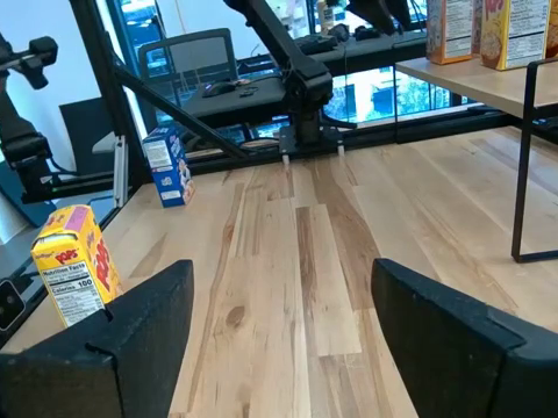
Q1. Could you estimate how far the spot at (403, 331) is from the camera? Use centimetres. Reply in plain English.
A1. The spot at (403, 331) sits 8.9 cm from the camera.

Q2. Could you estimate how far the spot at (27, 289) is from the camera? Use centimetres. Reply in plain English.
A2. The spot at (27, 289) sits 42.9 cm from the camera.

Q3. Could you estimate how far the spot at (262, 137) is from the camera? Use centimetres. Reply in plain English.
A3. The spot at (262, 137) sits 86.5 cm from the camera.

